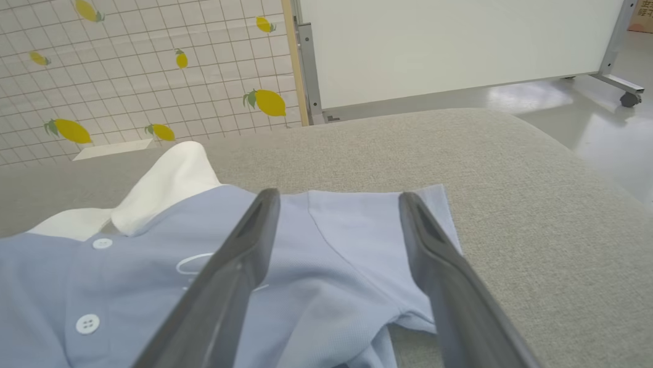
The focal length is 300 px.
How far from the camera would you say the point at (277, 323) is? Answer in m. Roughly is fine. Answer in JSON.
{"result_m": 0.18}

depth from camera for the point at (505, 105)
Answer in m. Roughly is fine. Answer in JSON.
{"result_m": 1.22}

What's the z-distance of the point at (435, 90) from the camera? Answer in m. Roughly is fine. Answer in JSON.
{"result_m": 1.13}

Estimate how far the point at (65, 90) lies from the point at (312, 141) in the physical scene. Answer in m. Roughly is fine. Answer in JSON.
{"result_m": 0.84}

Which object has the greater depth, the point at (65, 90) or the point at (312, 141)? Answer in JSON.
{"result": "point at (65, 90)"}

distance camera the point at (15, 87)
Answer in m. Roughly is fine. Answer in JSON.
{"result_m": 0.78}

How far does the point at (90, 79) lie from the point of view of this shot? Answer in m. Roughly is fine. Answer in JSON.
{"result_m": 0.80}

Say how far the point at (505, 105) is from the point at (90, 79). Answer in m. Roughly is fine. Answer in JSON.
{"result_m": 1.44}

